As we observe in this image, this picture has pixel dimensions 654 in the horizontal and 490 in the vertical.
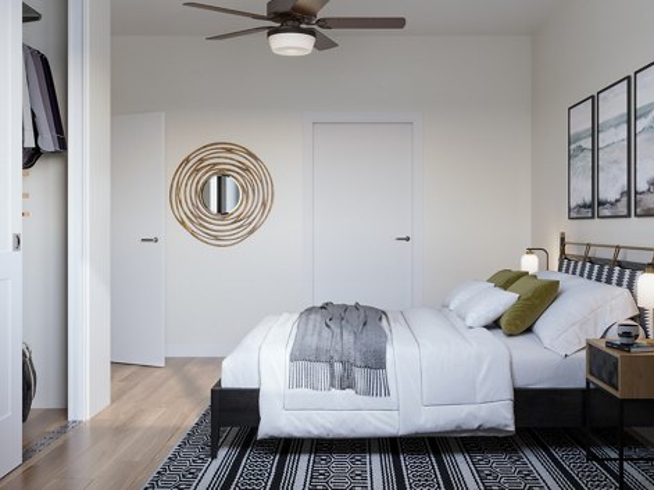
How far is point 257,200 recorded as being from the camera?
595 cm

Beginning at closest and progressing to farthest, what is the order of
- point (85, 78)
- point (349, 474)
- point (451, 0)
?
point (349, 474) → point (85, 78) → point (451, 0)

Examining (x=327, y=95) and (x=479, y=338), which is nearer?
(x=479, y=338)

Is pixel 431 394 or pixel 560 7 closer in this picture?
pixel 431 394

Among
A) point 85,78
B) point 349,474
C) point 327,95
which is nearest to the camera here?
point 349,474

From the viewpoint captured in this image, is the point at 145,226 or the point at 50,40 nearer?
the point at 50,40

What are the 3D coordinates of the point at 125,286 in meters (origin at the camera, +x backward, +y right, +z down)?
(-5.80, -1.62, 0.34)

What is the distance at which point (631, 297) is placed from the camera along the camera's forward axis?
338cm

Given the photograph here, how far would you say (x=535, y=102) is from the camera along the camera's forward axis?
5.75 m

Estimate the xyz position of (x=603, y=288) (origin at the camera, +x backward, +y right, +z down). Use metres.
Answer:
(-3.45, 1.36, 0.21)

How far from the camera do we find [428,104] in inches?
233

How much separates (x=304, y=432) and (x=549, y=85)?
3464 mm

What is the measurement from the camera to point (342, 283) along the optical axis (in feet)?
19.7

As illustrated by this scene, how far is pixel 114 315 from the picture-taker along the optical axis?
580 centimetres

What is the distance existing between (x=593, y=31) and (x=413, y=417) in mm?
2671

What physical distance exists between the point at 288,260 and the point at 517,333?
271cm

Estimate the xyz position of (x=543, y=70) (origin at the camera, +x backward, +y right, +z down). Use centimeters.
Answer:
(-550, 169, -136)

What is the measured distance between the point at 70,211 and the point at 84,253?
24cm

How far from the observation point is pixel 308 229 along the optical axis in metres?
5.95

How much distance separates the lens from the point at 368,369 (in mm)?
3222

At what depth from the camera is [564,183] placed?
16.2ft

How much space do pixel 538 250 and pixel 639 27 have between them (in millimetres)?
2285

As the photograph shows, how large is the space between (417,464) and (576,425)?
0.77 meters
